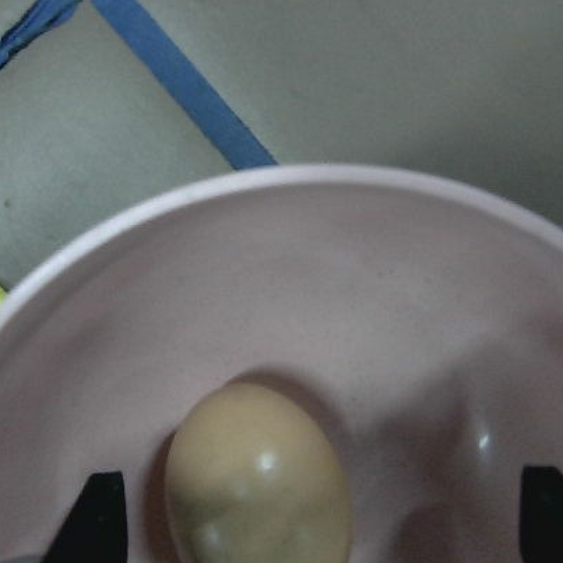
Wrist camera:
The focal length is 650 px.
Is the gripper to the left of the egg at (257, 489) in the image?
Nope.
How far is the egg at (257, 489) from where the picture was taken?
144 mm.
